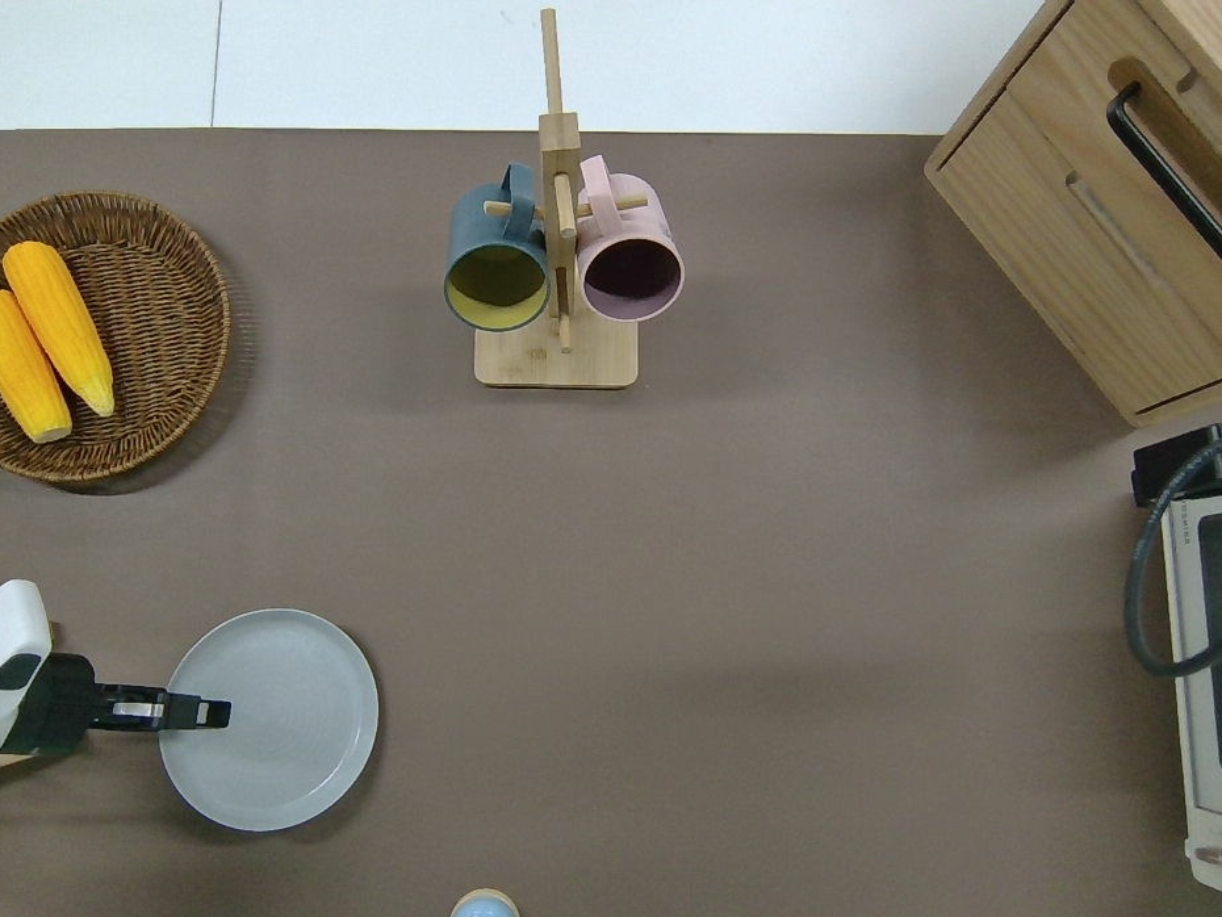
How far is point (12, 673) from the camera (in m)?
0.60
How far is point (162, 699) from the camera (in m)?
0.68
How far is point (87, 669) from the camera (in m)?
0.67
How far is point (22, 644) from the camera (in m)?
0.59
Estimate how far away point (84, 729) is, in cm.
66.0
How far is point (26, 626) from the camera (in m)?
0.60
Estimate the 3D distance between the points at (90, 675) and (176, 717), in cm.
7.0
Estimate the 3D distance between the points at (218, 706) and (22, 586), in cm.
19.8
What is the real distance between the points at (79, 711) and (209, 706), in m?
0.12
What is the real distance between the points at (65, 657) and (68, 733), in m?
0.06
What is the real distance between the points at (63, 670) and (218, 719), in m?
0.14
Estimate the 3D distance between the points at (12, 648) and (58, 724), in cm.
8.2
